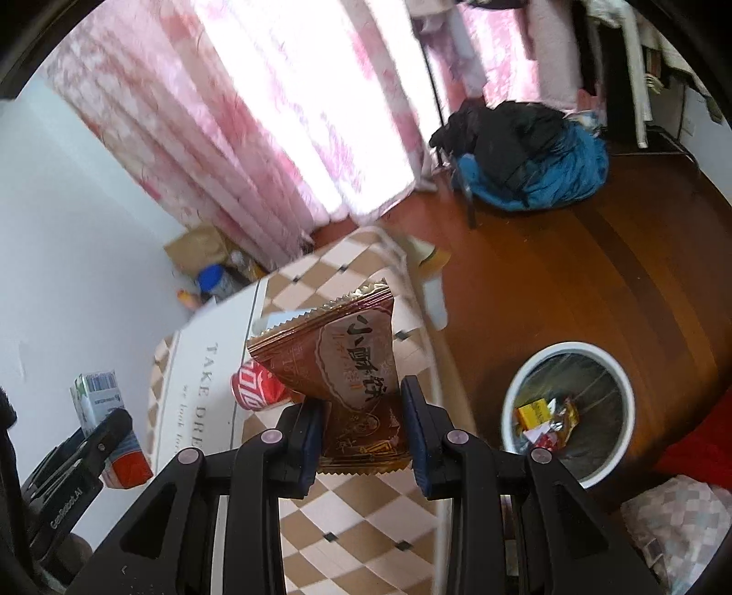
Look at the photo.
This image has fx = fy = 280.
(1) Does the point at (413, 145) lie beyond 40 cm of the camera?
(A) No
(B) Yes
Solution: B
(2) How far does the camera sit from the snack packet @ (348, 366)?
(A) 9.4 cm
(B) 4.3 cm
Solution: A
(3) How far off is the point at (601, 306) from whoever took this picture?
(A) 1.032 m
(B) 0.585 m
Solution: B
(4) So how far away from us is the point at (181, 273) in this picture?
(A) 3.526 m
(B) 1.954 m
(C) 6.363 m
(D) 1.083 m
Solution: D
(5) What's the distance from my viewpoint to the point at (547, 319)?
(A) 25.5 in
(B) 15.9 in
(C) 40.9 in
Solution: A
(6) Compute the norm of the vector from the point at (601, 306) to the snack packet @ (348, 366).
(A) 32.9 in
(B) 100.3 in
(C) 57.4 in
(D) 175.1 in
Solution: A
